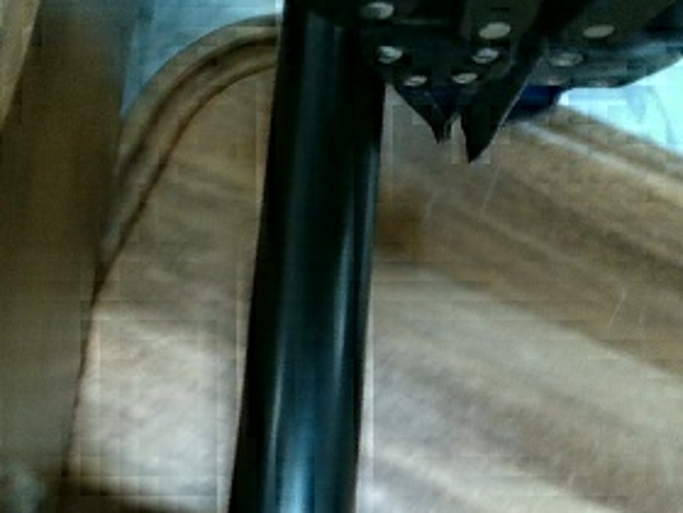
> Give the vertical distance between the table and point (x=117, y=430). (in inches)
0.0
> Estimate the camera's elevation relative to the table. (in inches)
7.7
